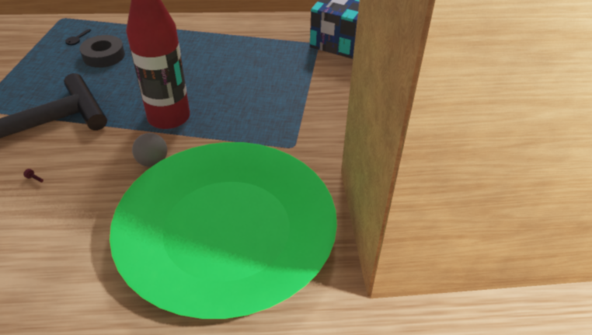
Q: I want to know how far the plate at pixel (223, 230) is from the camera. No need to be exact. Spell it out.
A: five hundred ninety-seven millimetres
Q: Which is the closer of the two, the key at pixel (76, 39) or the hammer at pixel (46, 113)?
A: the hammer
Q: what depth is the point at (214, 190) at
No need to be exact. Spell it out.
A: six hundred forty millimetres
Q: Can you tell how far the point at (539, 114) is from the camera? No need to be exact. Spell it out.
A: three hundred eighty millimetres
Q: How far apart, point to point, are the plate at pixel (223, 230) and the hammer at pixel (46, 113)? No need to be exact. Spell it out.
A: three hundred fourteen millimetres
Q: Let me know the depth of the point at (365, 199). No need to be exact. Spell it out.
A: five hundred twenty-six millimetres
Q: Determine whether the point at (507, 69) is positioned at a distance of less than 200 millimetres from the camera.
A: no
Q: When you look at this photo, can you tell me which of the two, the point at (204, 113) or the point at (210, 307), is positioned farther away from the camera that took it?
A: the point at (204, 113)
